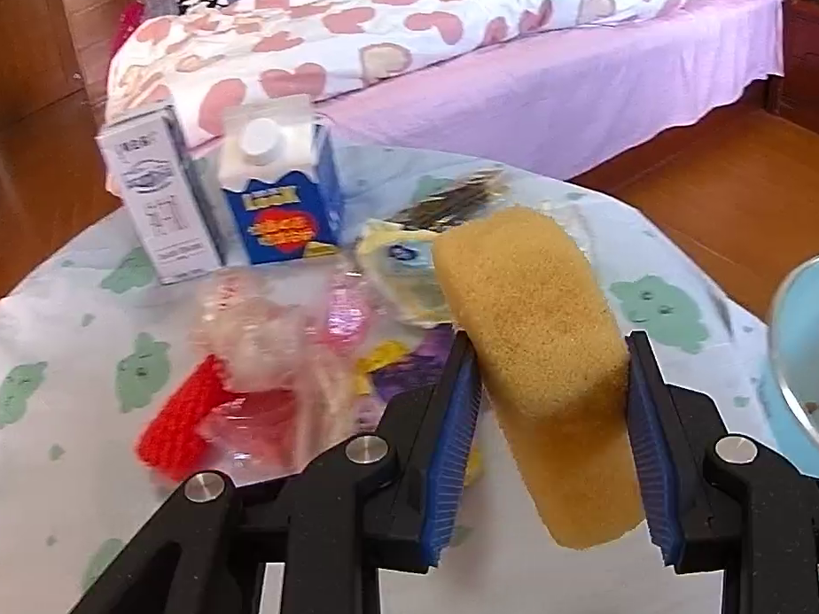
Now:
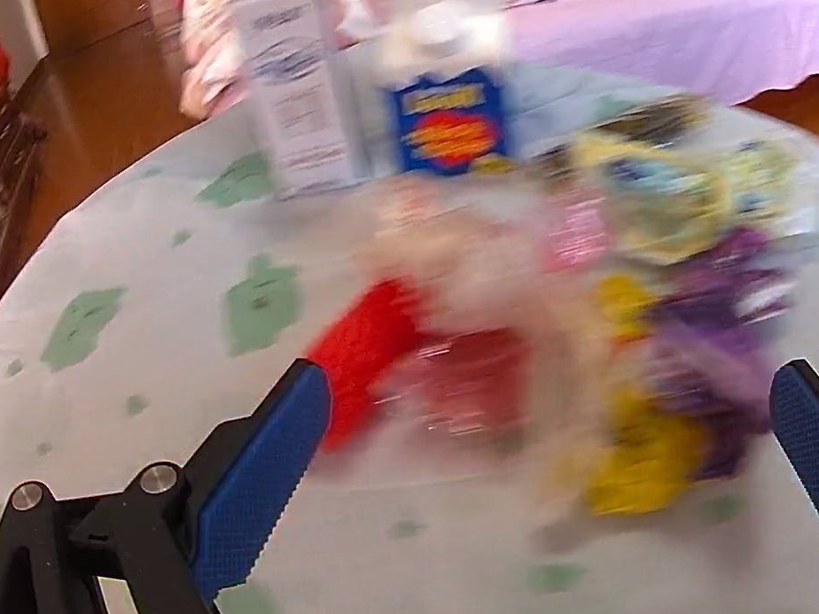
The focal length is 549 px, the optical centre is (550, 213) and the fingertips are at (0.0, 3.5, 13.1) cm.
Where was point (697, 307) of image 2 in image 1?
[431, 368]
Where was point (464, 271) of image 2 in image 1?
[240, 348]
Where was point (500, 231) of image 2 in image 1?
[279, 313]
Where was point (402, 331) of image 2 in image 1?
[217, 392]
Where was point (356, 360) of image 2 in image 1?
[187, 415]
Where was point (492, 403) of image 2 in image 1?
[278, 447]
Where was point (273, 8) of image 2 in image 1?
[134, 135]
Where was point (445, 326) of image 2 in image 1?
[237, 387]
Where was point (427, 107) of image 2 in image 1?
[260, 205]
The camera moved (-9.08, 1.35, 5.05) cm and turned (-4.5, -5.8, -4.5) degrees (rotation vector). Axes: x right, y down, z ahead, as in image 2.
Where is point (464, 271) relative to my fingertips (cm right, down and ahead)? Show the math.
Same point in image 1: (240, 348)
Lens distortion: too large to triangulate
Depth by eye ≈ 18.2 cm
Right of the camera = (x - centre x) × depth / focal length = (464 - 550) × 18.2 / 549 = -2.9 cm
Down from the camera = (y - centre y) × depth / focal length = (271 - 213) × 18.2 / 549 = 1.9 cm
Offset = (right, down, depth) - fingertips = (-2.9, 1.9, 18.2) - (0.0, 3.5, 13.1) = (-2.9, -1.6, 5.1) cm
Between the fingers? no
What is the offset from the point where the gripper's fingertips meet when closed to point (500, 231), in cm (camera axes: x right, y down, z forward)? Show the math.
Same point in image 1: (279, 313)
Lens distortion: too large to triangulate
Depth by eye ≈ 18.7 cm
Right of the camera = (x - centre x) × depth / focal length = (500 - 550) × 18.7 / 549 = -1.7 cm
Down from the camera = (y - centre y) × depth / focal length = (231 - 213) × 18.7 / 549 = 0.6 cm
Offset = (right, down, depth) - fingertips = (-1.7, 0.6, 18.7) - (0.0, 3.5, 13.1) = (-1.7, -2.9, 5.6) cm
Between the fingers? no
